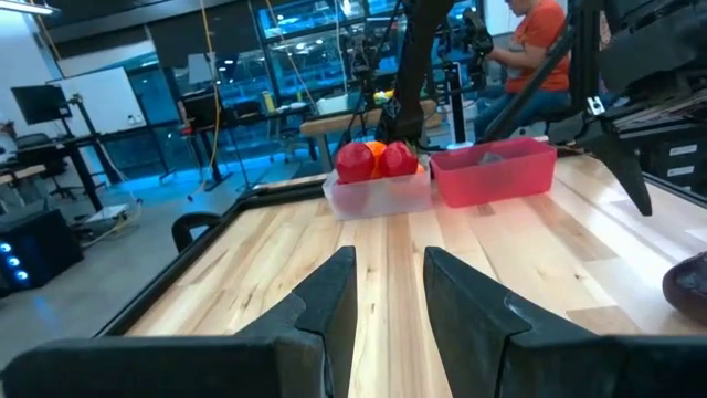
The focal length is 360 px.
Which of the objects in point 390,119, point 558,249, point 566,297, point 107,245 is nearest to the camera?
point 566,297

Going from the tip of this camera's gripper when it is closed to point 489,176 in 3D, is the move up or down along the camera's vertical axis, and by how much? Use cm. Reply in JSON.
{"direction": "up", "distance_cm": 6.0}

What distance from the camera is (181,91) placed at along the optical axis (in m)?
3.740

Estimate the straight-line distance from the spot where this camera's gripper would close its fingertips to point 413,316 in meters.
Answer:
0.273

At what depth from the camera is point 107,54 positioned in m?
3.660

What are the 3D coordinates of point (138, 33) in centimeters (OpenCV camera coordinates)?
(-223.5, -172.9, 362.5)

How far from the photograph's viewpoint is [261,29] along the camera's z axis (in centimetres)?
355.2

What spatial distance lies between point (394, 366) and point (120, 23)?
4.512 m

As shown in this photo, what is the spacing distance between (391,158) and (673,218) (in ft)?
1.229

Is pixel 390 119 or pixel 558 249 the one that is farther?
pixel 390 119

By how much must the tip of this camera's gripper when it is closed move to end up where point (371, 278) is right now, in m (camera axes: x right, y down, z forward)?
(0.008, 0.074, 0.332)

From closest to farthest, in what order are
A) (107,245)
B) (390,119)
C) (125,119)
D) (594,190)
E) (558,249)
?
(558,249) → (594,190) → (390,119) → (107,245) → (125,119)

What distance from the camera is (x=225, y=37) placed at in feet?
11.697

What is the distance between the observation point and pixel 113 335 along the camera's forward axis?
0.418m

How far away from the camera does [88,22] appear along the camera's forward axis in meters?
3.561

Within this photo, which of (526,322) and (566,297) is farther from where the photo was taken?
(566,297)

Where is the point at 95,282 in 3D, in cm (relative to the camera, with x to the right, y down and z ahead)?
(-188.5, 57.4, 255.4)

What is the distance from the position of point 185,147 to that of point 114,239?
45.49 inches

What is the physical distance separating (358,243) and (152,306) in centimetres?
29.4

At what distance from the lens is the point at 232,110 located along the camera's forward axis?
139.30 inches

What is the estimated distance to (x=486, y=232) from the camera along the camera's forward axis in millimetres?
489

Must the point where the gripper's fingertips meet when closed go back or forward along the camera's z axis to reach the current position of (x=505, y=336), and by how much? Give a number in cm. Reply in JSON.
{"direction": "back", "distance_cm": 5.1}

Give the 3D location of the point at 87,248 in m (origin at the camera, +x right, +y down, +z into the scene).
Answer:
(-2.476, 0.417, 3.258)

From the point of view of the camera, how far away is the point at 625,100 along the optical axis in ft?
1.107

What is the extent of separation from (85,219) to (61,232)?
2.055 ft

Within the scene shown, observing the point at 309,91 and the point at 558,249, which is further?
the point at 309,91

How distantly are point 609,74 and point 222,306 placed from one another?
0.456 metres
